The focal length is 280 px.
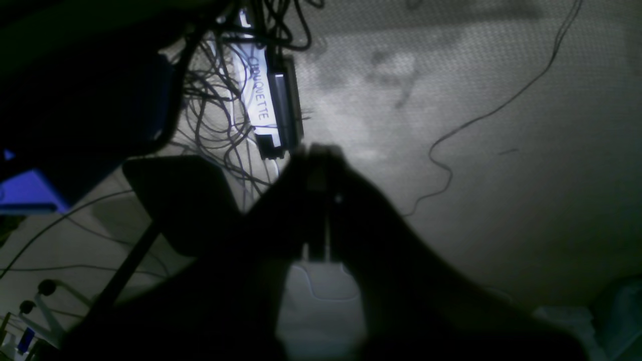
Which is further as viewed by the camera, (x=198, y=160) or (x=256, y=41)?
(x=198, y=160)

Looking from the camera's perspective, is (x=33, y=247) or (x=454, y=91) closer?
(x=454, y=91)

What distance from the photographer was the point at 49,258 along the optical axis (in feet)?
3.366

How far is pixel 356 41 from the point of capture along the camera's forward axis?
0.582 meters

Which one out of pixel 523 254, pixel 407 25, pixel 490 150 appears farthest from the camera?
pixel 523 254

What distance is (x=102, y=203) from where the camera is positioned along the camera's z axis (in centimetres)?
86.8

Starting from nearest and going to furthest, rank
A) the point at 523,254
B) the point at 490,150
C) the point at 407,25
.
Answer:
the point at 407,25 < the point at 490,150 < the point at 523,254

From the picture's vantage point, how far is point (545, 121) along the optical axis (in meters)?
0.656

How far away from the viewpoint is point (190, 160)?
75.4 centimetres

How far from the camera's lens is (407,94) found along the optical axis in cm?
63.8

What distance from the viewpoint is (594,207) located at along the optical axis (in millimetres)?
802

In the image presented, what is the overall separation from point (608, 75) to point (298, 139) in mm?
711

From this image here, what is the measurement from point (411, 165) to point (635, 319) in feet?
2.905

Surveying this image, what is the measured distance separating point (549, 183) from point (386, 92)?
542mm

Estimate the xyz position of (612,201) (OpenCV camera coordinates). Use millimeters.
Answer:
(844, 59, 786)

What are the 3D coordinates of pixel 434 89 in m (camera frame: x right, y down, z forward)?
(0.256, -0.209, 0.629)

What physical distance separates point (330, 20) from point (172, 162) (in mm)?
547

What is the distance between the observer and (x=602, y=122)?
0.654 m

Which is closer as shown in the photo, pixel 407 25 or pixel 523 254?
pixel 407 25

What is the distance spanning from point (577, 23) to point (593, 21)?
3.0 centimetres

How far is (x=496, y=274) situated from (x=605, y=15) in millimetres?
806

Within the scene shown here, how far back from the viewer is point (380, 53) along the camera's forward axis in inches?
23.27

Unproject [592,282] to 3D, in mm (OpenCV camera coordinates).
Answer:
(998, 375, 1001)
